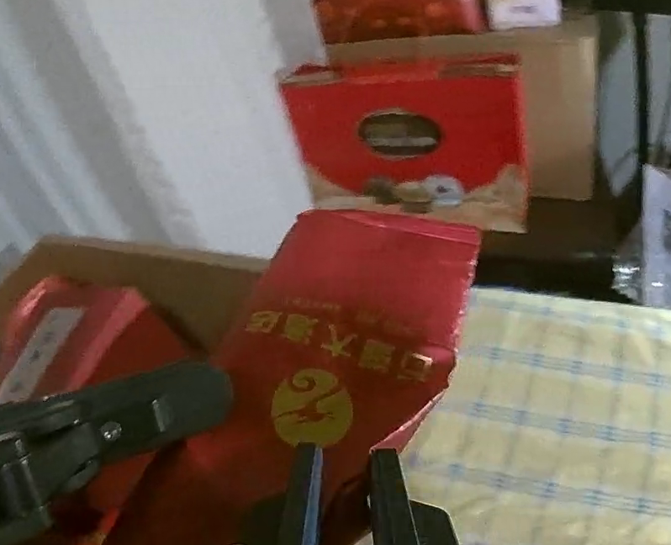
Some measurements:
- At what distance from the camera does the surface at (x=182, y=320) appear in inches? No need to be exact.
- 15 inches
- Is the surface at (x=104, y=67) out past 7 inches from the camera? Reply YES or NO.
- YES
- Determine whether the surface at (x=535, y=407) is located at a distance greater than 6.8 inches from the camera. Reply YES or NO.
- YES
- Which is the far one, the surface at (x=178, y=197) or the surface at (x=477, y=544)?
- The surface at (x=178, y=197)
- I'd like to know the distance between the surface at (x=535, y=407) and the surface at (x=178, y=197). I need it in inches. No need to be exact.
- 15 inches
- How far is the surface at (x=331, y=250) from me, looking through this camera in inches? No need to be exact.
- 7 inches
